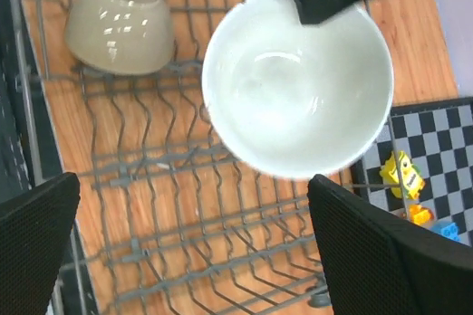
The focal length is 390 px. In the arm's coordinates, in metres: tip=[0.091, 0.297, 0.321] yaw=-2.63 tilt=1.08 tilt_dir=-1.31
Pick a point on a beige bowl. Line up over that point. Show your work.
Beige bowl: at (119, 32)
Spot straight below the gripper: (82, 186)
Gap right in the image ≈ 0.013 m
Gap up in the image ≈ 0.144 m
Image right, in the arm's axes = (cos(yaw), sin(yaw)) = (cos(-2.63), sin(-2.63)) = (-0.872, -0.490)
Image up, in the arm's axes = (-sin(yaw), cos(yaw)) = (0.490, -0.872)
Move = gap right × image right + gap up × image up = 0.013 × (-0.872, -0.490) + 0.144 × (0.490, -0.872) = (0.059, -0.132) m
New position = tip + move = (0.091, 0.297) + (0.059, -0.132) = (0.150, 0.165) m
Length of the move = √(0.059² + (-0.132)²) = 0.145 m
Lined up to begin with (within 0.02 m)? 0.145 ≥ 0.02, so no
